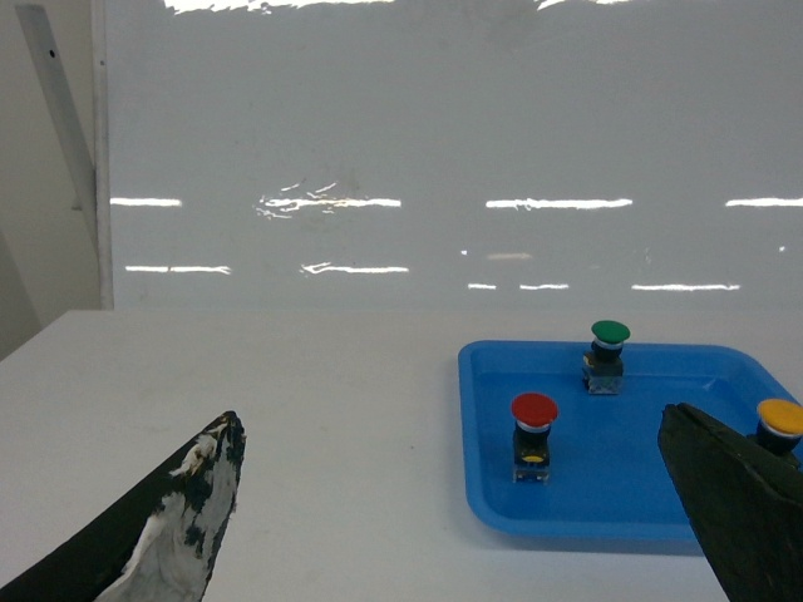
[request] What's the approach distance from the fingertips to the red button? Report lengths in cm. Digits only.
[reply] 23.8
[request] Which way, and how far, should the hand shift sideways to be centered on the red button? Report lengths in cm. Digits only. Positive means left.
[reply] -9.2
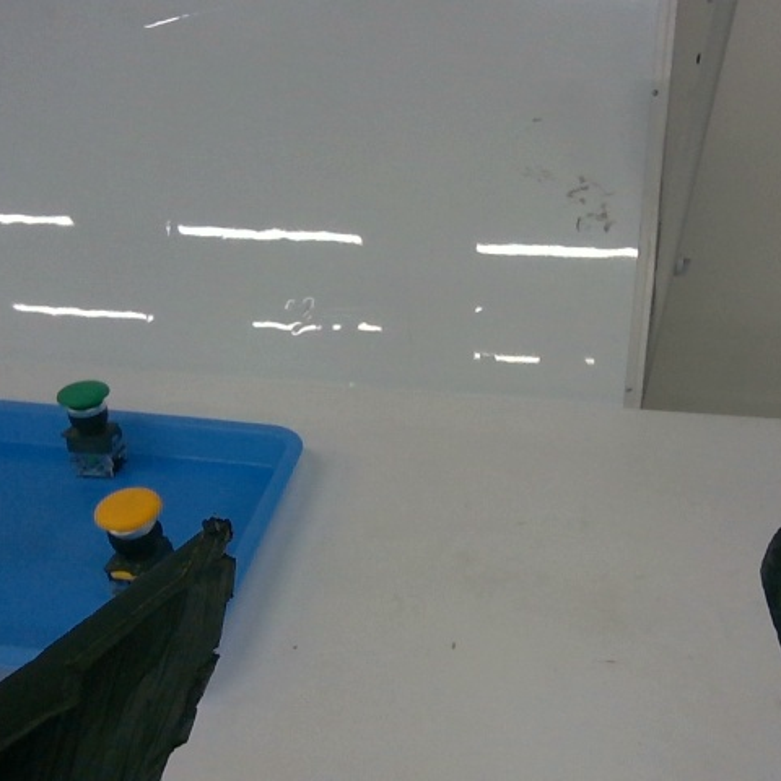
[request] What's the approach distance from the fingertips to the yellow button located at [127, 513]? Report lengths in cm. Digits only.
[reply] 23.1
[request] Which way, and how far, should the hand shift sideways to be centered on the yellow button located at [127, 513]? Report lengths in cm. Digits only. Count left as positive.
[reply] +19.8
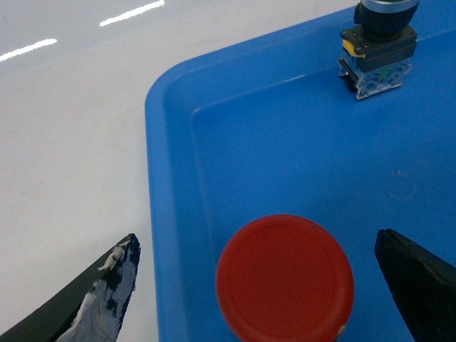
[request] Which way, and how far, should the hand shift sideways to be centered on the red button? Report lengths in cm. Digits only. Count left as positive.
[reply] -0.5
